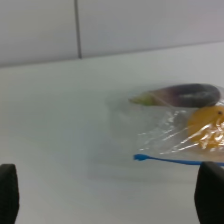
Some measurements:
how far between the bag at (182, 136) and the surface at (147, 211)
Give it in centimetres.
Around 14.3 centimetres
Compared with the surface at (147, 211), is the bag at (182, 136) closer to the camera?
No
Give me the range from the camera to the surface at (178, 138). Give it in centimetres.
Around 49.2 centimetres
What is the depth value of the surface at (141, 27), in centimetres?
Around 60.0 centimetres
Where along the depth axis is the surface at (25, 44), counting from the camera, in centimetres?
Around 56.6 centimetres
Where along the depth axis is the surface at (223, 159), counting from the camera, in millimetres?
Around 473 millimetres
